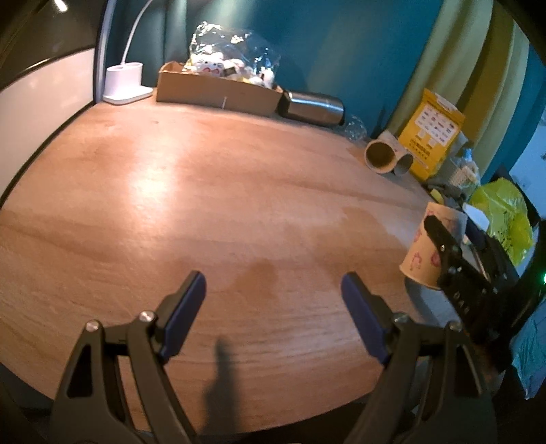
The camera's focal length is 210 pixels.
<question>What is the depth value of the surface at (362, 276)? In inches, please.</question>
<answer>I'd say 7.8 inches.</answer>
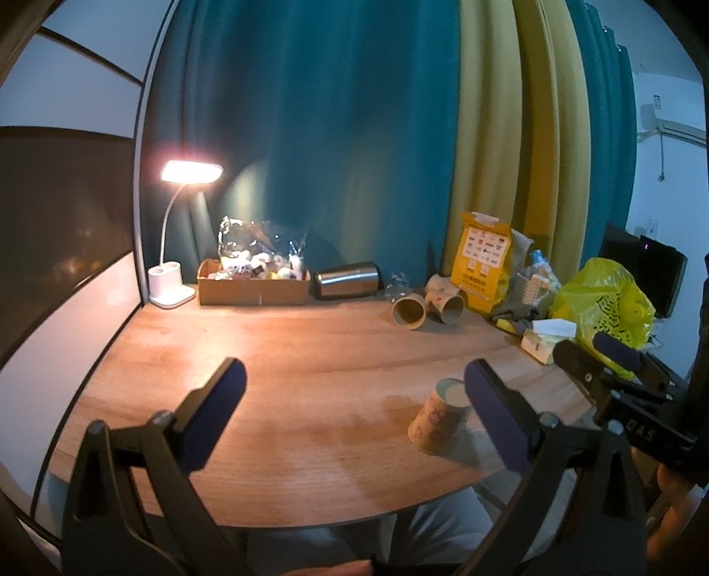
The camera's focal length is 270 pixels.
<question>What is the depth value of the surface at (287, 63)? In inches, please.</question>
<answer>I'd say 18.0 inches.</answer>
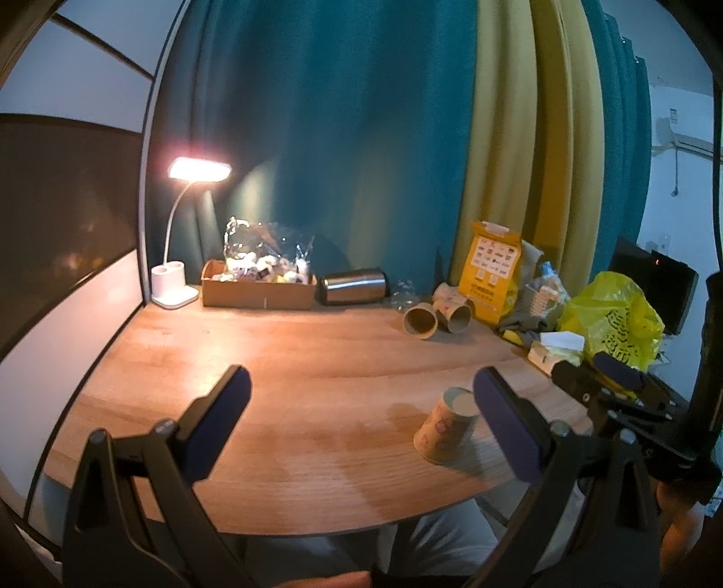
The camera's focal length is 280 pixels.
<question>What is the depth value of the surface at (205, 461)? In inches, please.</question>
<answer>I'd say 2.7 inches.</answer>
